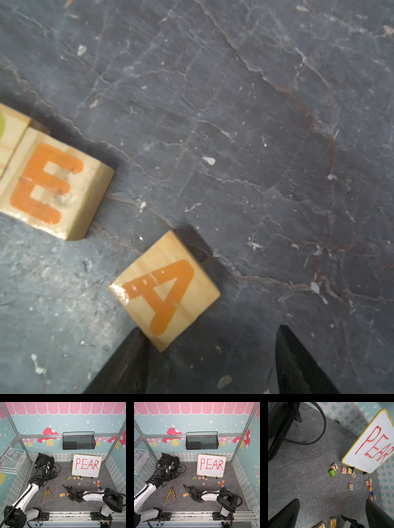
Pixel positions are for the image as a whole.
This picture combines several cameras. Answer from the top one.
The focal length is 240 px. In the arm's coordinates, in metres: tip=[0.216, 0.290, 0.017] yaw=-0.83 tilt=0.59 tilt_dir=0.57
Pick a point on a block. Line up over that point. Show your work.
Block: pixel (166, 290)
Going straight down, the gripper lands at: (212, 338)
Gap right in the image ≈ -0.019 m
Gap up in the image ≈ 0.021 m
Image right, in the arm's axes = (cos(yaw), sin(yaw)) = (cos(-0.83), sin(-0.83)) = (0.675, -0.738)
Image up, in the arm's axes = (-sin(yaw), cos(yaw)) = (0.738, 0.675)
Move = gap right · image right + gap up · image up = -0.019 · (0.675, -0.738) + 0.021 · (0.738, 0.675) = (0.003, 0.028) m
New position = tip + move = (0.216, 0.290) + (0.003, 0.028) = (0.219, 0.318) m
Distance to move = √(0.003² + 0.028²) = 0.028 m
Lined up before the move (within 0.02 m)? 0.028 ≥ 0.02, so no
